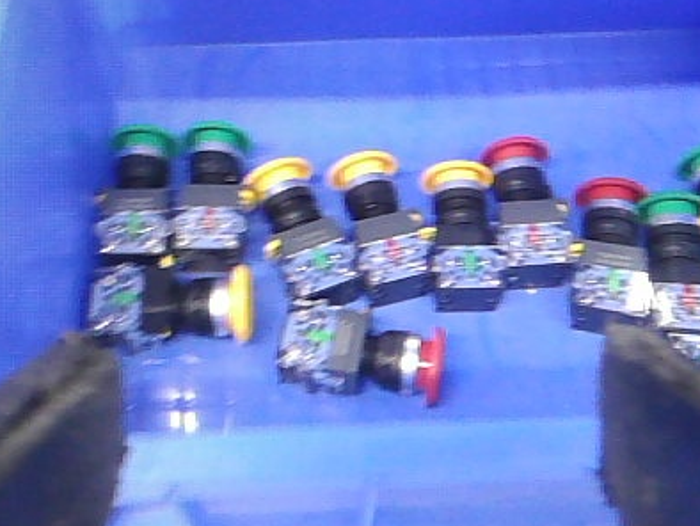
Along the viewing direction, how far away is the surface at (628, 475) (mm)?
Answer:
It's about 109 millimeters away.
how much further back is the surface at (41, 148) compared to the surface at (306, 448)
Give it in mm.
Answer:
The gap is 113 millimeters.
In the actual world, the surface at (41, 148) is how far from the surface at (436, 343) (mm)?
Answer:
About 194 millimeters, straight-line.
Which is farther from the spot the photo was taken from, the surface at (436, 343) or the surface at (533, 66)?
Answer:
Looks like the surface at (533, 66).
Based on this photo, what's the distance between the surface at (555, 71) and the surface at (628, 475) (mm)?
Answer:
Somewhere around 451 millimeters.
